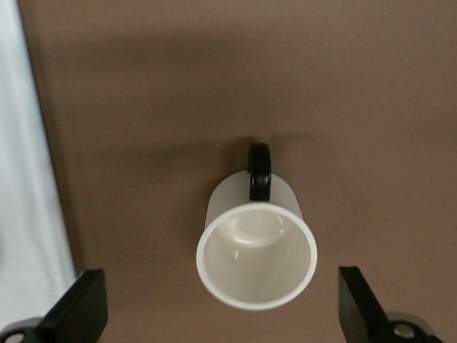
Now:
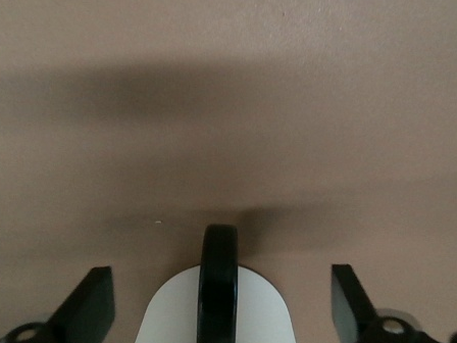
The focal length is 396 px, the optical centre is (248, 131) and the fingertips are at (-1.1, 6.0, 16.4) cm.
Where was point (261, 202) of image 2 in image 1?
[277, 132]
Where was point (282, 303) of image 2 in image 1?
[292, 193]
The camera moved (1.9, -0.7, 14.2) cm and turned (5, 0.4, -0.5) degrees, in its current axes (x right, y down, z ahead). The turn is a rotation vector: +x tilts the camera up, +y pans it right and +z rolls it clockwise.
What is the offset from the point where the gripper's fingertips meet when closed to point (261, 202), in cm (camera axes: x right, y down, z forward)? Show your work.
Match in image 1: (277, 132)
Lens distortion: small
Corrected for the turn = (277, 132) rotated by (-5, -0.4, 0.5) degrees = (274, 167)
Parallax in y = 167 - 202 = -35 px
Pixels from centre = 167 - 131 = 36 px
Depth = (focal length * move down - pixels from centre * move ahead) / parallax = (396 * (-0.7) - 36 * 14.2) / (-35) = (-277.2 - 511.2) / (-35) = -788.4 / (-35) = 22.5 cm
Right of the camera = (x - centre x) * depth / focal length = (261 - 248) * 22.5 / 396 = 0.7 cm
Down from the camera = (y - centre y) * depth / focal length = (202 - 131) * 22.5 / 396 = 4.0 cm
Offset = (right, down, depth) - fingertips = (0.7, 4.0, 22.5) - (-1.1, 6.0, 16.4) = (1.8, -2.0, 6.1) cm
Would closing now pinch that exact spot? no
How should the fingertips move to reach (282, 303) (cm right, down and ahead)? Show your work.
Match in image 1: (292, 193)
Lens distortion: small
Corrected for the turn = (292, 193) rotated by (-5, -0.4, 0.5) degrees = (289, 229)
Parallax in y = 229 - 303 = -74 px
Pixels from centre = 229 - 131 = 98 px
Depth = (focal length * move down - pixels from centre * move ahead) / parallax = (396 * (-0.7) - 98 * 14.2) / (-74) = (-277.2 - 1391.6) / (-74) = -1668.8 / (-74) = 22.6 cm
Right of the camera = (x - centre x) * depth / focal length = (282 - 248) * 22.6 / 396 = 1.9 cm
Down from the camera = (y - centre y) * depth / focal length = (303 - 131) * 22.6 / 396 = 9.8 cm
Offset = (right, down, depth) - fingertips = (1.9, 9.8, 22.6) - (-1.1, 6.0, 16.4) = (3.0, 3.8, 6.2) cm
Would closing now pinch that exact spot? no
